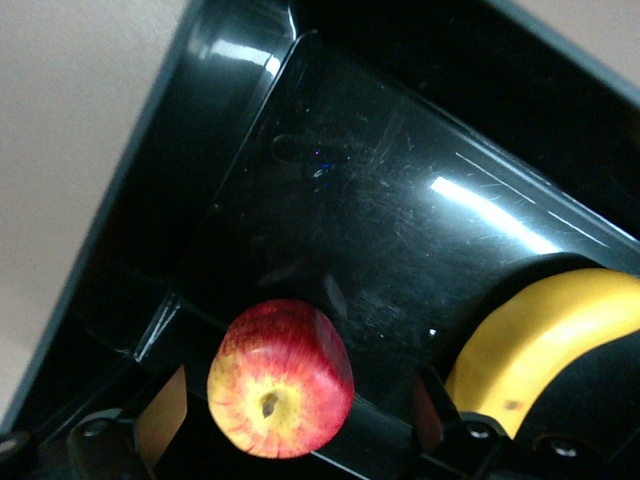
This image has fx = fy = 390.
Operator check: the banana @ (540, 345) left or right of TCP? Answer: right
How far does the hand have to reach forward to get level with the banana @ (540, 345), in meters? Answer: around 0.027 m
